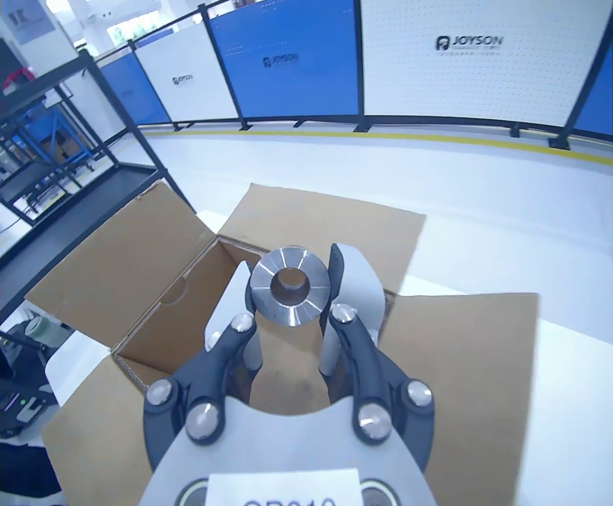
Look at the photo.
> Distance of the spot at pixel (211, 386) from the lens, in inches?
2.5 inches
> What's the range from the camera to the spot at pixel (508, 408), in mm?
133 millimeters
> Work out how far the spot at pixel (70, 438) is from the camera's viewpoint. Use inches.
9.3 inches
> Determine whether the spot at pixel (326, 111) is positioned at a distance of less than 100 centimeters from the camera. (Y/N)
N
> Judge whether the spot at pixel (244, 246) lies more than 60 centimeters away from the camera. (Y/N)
N
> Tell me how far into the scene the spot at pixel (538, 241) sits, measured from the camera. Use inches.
41.4 inches
